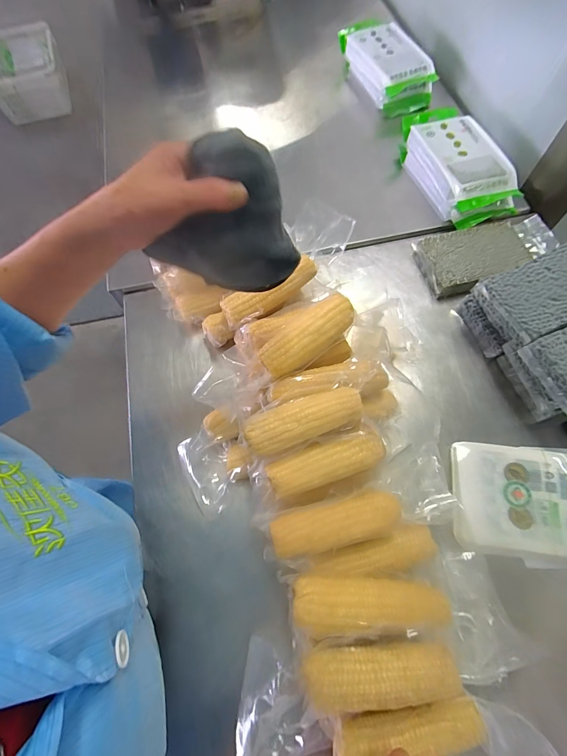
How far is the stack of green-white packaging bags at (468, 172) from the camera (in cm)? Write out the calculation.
Edge pixels: (419, 115), (494, 218)
Real size ~ 24.9 cm
Apparent size = sqrt((494 - 419)**2 + (218 - 115)**2) = 127 px
Focal length ~ 340 px
Depth = focal length * real size / apparent size = 340 * 24.9 / 127 = 66.7 cm
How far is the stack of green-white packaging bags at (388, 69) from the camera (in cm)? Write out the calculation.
Edge pixels: (361, 22), (425, 109)
Real size ~ 25.3 cm
Apparent size = sqrt((425 - 361)**2 + (109 - 22)**2) = 108 px
Depth = focal length * real size / apparent size = 340 * 25.3 / 108 = 79.6 cm
